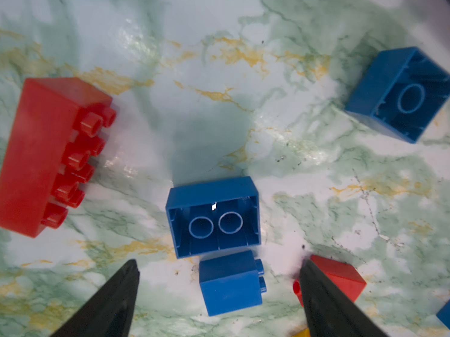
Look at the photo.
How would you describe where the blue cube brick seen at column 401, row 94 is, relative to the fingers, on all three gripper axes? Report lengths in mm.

89 mm to the right, 68 mm up, 36 mm forward

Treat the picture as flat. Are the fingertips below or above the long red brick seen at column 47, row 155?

below

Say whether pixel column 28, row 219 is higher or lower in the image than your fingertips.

higher

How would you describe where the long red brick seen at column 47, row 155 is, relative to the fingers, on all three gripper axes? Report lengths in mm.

69 mm to the left, 50 mm up, 13 mm forward

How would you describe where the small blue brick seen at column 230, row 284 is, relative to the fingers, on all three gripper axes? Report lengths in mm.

10 mm to the right, 43 mm down, 22 mm forward

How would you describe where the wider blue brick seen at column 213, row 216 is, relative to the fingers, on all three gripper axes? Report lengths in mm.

1 mm to the left, 6 mm up, 27 mm forward

